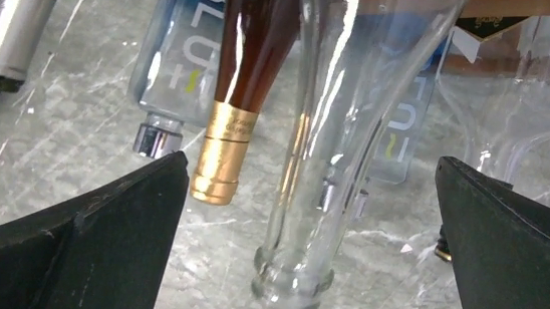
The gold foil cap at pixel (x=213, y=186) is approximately 2.5 cm in width.
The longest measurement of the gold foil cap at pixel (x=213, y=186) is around 6.1 cm.
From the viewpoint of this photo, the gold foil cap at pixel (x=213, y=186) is 26.4 cm away.
